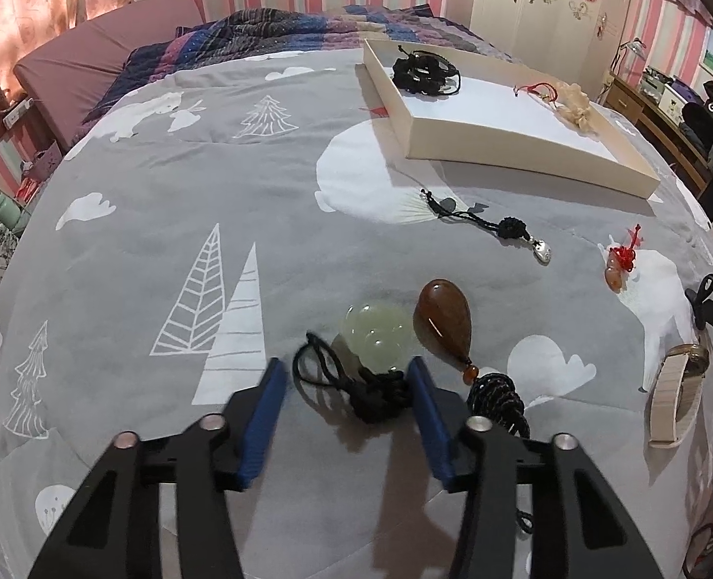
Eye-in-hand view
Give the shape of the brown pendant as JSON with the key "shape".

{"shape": "teardrop"}

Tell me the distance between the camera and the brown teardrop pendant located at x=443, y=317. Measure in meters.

0.132

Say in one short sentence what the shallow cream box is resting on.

The shallow cream box is resting on a grey patterned bed cover.

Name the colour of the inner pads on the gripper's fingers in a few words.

Dark blue

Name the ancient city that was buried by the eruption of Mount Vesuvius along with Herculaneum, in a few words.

Pompeii

